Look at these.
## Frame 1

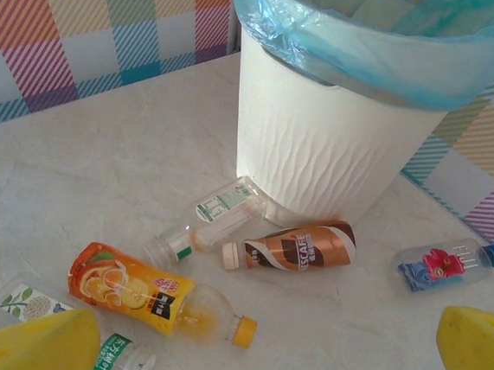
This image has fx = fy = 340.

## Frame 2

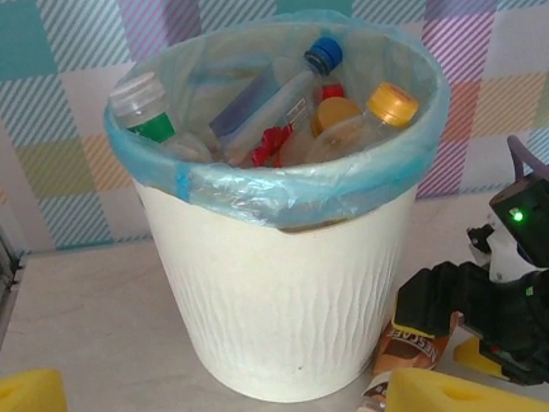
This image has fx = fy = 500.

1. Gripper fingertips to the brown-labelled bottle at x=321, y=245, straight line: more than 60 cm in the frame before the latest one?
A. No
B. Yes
A
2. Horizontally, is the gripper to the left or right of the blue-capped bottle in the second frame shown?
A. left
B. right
A
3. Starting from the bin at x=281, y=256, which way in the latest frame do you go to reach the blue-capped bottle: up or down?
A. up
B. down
A
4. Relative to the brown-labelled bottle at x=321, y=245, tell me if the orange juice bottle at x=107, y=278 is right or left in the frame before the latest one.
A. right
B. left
B
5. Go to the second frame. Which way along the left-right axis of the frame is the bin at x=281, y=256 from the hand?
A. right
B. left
A
